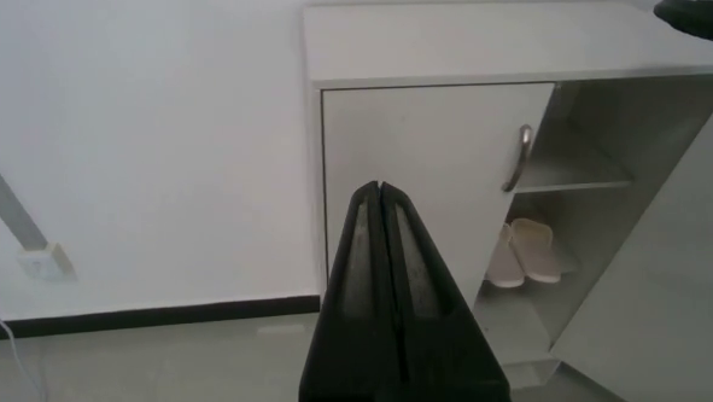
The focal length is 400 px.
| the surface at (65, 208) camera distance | 80.8cm |
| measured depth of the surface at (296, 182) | 85.3cm |
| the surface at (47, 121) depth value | 68.7cm |
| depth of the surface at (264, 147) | 78.8cm |
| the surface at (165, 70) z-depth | 66.5cm |
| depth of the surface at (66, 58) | 62.7cm |
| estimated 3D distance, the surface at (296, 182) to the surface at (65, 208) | 48.7cm |
